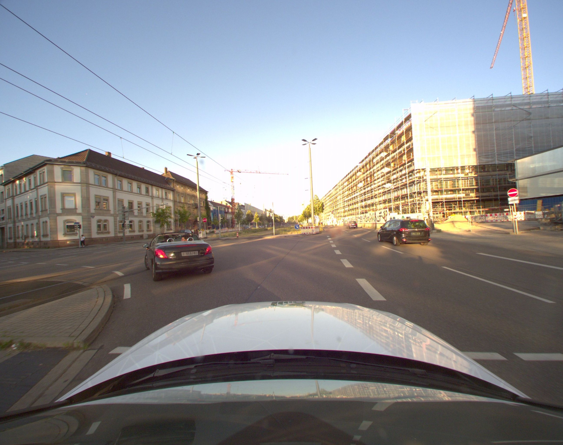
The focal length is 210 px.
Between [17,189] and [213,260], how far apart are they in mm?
56808

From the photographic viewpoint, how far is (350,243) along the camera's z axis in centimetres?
1453

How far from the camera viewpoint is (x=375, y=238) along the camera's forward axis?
17.8 meters

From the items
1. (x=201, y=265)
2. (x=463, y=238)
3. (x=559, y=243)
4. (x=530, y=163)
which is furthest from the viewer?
(x=530, y=163)

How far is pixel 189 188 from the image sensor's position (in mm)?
64359

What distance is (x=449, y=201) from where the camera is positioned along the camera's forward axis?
3873 cm

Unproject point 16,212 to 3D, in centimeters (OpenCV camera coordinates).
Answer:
(-4893, -152, 3835)

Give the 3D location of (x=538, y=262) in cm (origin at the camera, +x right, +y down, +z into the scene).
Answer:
(840, 136, 699)

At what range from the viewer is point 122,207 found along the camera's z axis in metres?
33.5

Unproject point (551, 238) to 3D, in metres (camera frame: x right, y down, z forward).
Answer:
(15.39, 0.95, 12.17)

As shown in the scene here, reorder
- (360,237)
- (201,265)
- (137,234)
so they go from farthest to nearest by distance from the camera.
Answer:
1. (137,234)
2. (360,237)
3. (201,265)

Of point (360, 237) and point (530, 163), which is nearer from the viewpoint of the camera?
point (360, 237)

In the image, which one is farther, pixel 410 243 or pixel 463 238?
pixel 463 238

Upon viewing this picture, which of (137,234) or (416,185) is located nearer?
(416,185)

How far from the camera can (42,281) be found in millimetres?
6911

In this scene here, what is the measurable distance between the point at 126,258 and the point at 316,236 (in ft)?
54.3

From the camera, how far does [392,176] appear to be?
46.4 m

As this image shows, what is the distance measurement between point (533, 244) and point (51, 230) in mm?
49871

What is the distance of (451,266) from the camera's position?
6778 mm

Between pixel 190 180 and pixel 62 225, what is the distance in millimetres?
46746

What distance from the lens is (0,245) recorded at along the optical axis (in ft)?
144

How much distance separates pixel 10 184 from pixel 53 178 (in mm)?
19998

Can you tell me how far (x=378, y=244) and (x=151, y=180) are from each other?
51.9 meters
